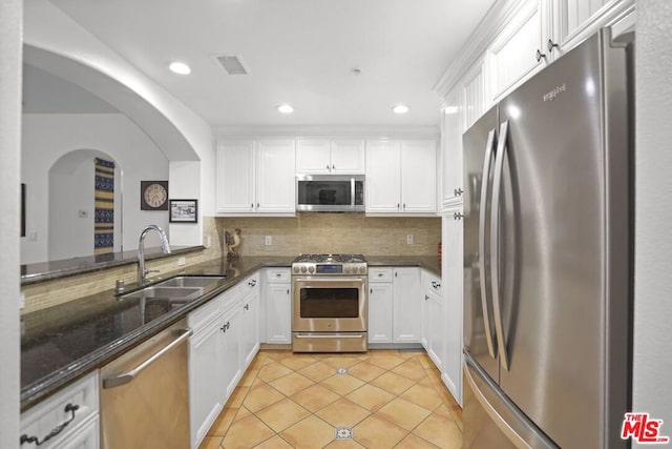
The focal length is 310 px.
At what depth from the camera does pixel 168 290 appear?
7.11 ft

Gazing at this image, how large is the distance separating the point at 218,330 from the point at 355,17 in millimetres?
2059

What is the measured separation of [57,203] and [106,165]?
3.12 feet

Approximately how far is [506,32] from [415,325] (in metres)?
2.68

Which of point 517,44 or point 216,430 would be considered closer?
point 517,44

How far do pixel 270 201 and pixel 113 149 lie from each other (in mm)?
2025

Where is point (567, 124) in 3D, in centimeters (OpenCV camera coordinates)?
(58, -25, 76)

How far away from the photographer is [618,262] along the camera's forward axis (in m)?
0.67

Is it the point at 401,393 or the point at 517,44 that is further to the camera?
the point at 401,393

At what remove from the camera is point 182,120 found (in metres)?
2.80

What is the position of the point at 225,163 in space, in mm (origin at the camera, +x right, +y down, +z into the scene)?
(-1274, -701, 3518)

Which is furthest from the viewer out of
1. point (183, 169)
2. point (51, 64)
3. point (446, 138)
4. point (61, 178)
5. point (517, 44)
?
point (61, 178)

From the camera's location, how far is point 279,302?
322 cm

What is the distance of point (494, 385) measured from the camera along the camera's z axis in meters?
1.14

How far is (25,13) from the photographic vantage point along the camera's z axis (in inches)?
58.1

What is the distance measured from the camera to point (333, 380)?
8.65 feet

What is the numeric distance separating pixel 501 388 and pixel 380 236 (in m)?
2.80

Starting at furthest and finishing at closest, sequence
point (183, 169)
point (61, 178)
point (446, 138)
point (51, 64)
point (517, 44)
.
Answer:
point (61, 178), point (183, 169), point (446, 138), point (51, 64), point (517, 44)

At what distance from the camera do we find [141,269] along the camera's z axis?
203 centimetres

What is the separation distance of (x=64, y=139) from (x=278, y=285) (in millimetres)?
3079

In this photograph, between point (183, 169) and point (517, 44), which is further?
point (183, 169)

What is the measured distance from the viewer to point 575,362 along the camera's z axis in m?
0.74

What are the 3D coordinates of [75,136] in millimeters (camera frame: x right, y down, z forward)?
(-3075, -1039, 3604)
